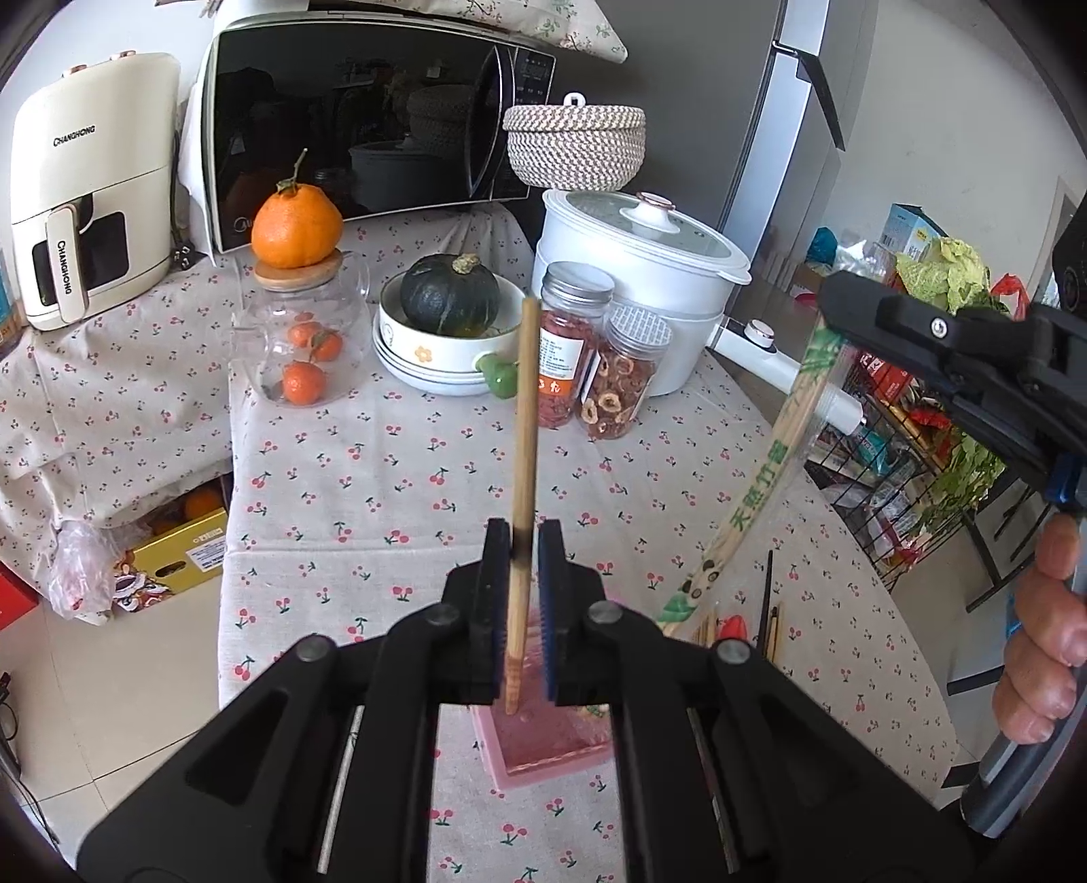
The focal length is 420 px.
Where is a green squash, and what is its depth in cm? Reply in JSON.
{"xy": [450, 295], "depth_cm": 35.8}
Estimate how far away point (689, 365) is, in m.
0.44
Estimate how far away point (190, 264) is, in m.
0.35
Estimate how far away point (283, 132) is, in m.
0.28
